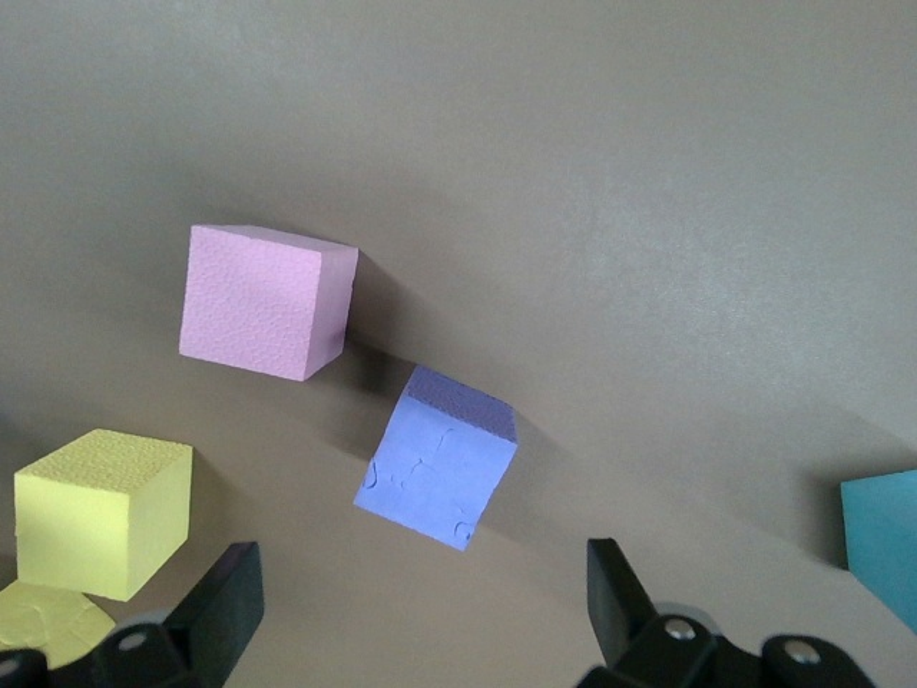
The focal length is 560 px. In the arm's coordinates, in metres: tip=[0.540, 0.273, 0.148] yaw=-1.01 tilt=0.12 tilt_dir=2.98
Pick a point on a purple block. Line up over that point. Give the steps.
Purple block: at (437, 457)
Spot straight below the gripper: (451, 434)
Gap right in the picture ≈ -0.006 m
Gap up in the picture ≈ -0.012 m
Picture right, in the arm's axes = (cos(yaw), sin(yaw)) = (cos(-1.01), sin(-1.01)) = (0.532, -0.847)
Picture up, in the arm's axes = (-sin(yaw), cos(yaw)) = (0.847, 0.532)
Move = gap right × picture right + gap up × picture up = -0.006 × (0.532, -0.847) + (-0.012) × (0.847, 0.532) = (-0.013, -0.001) m
Goal = tip + move = (0.540, 0.273) + (-0.013, -0.001) = (0.527, 0.272) m
Distance to move = √((-0.013)² + (-0.001)²) = 0.013 m
Lined up already (within 0.02 m)? 0.013 < 0.02, so yes
